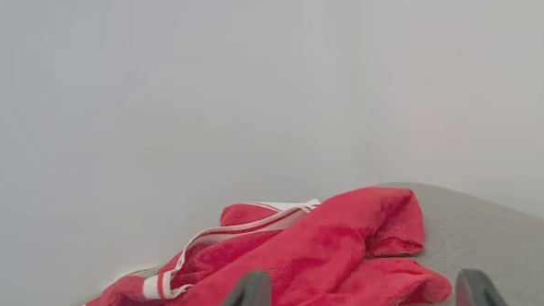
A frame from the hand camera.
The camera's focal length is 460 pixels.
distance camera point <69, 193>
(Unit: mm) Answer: About 853 millimetres.
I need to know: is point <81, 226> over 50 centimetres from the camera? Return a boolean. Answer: True
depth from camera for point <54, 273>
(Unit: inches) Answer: About 34.7 inches.
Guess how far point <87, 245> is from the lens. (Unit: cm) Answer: About 88.3 centimetres.
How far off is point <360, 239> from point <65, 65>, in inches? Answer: About 24.6 inches.
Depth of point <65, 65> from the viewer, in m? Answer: About 0.800 metres.
